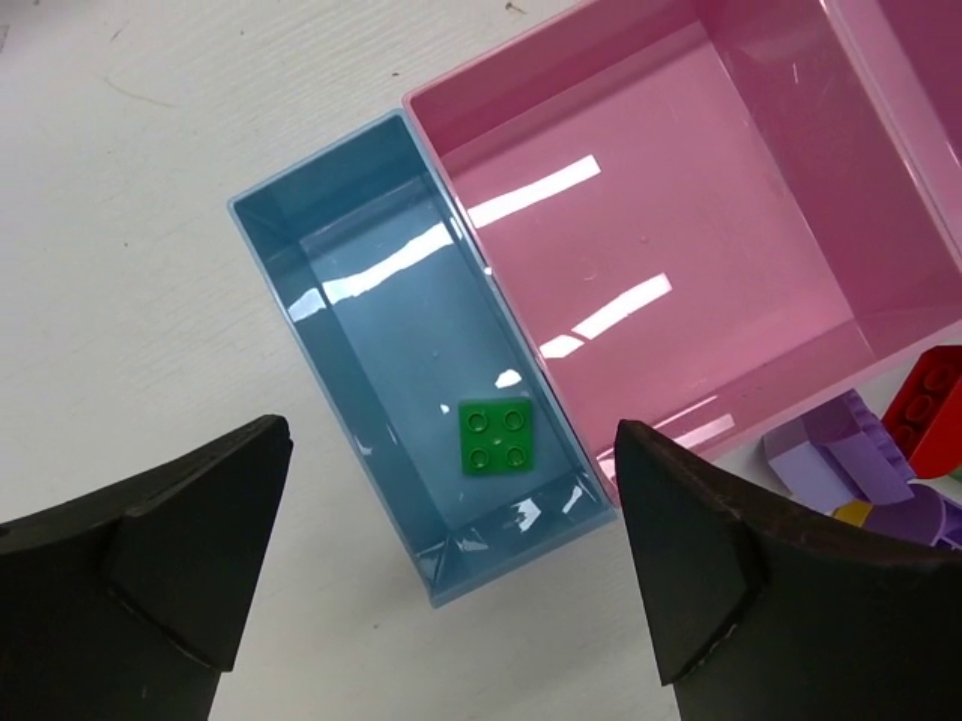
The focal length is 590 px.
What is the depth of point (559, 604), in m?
0.284
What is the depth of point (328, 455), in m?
0.288
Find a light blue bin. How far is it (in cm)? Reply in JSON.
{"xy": [363, 247], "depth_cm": 28.2}
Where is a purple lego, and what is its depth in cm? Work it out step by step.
Position in the image: (836, 457)
Edges: (793, 491), (891, 438)
Apparent size = √((891 - 793)² + (491 - 438)²) = 111 px
True size ≈ 4.4 cm
Depth = focal length × true size / apparent size = 590 × 4.4 / 111 = 23.4 cm
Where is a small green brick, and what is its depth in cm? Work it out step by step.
Position in the image: (496, 427)
Edges: (494, 401), (499, 473)
Apparent size = √((499 - 494)² + (473 - 401)²) = 72 px
True size ≈ 3.3 cm
Depth = focal length × true size / apparent size = 590 × 3.3 / 72 = 27.0 cm
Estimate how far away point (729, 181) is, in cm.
27.5
